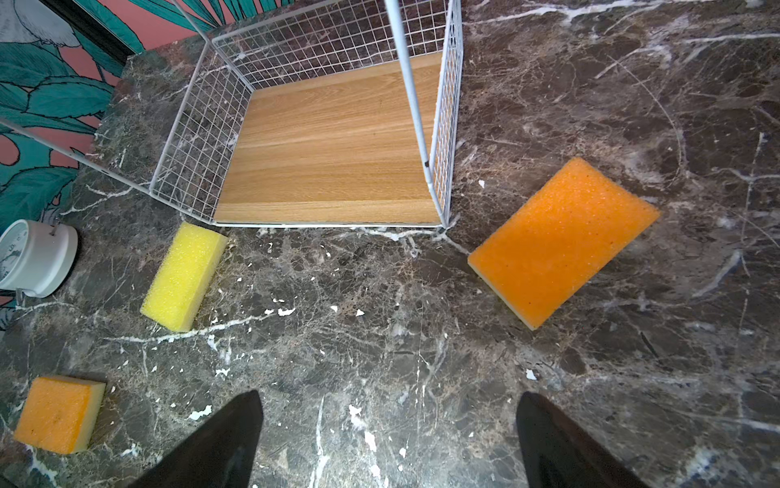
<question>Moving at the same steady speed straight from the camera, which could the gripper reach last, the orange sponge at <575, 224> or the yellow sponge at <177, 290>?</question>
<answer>the yellow sponge</answer>
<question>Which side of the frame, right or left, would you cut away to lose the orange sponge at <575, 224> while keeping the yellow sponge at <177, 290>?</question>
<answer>right</answer>
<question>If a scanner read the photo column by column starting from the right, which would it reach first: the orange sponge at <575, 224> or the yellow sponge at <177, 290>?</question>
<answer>the orange sponge</answer>
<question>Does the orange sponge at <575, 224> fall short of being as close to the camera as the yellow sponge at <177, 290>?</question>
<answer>no</answer>
